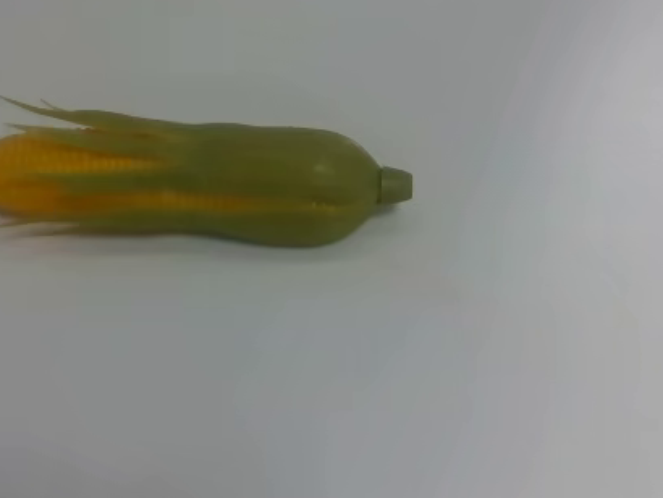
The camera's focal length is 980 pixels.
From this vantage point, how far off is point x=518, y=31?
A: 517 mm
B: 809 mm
A
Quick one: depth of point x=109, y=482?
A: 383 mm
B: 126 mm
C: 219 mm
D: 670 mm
A
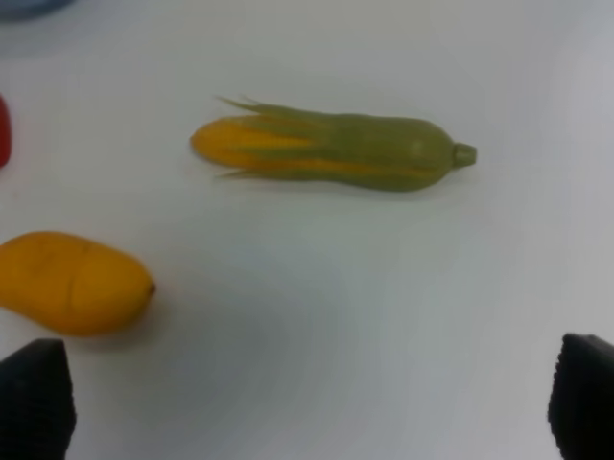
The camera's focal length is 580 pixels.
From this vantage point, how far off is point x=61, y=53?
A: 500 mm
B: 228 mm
A
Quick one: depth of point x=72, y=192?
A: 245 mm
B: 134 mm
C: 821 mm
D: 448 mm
D
